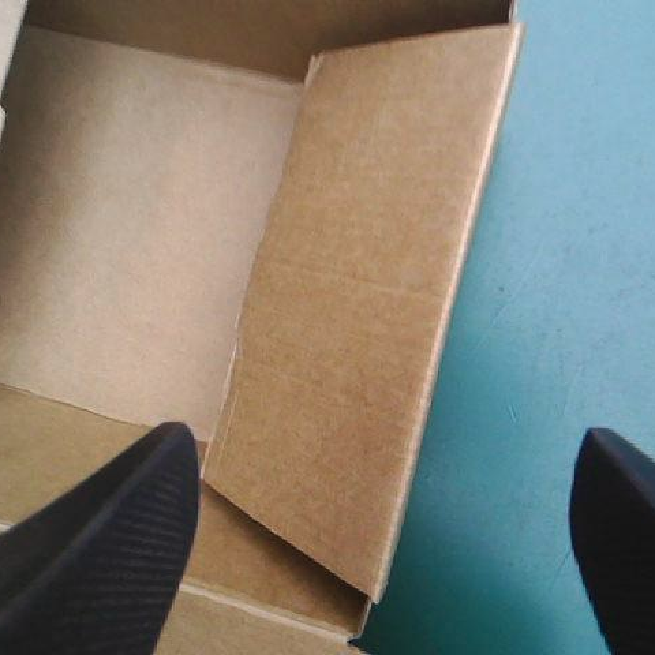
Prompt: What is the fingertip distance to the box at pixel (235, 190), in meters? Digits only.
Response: 0.231

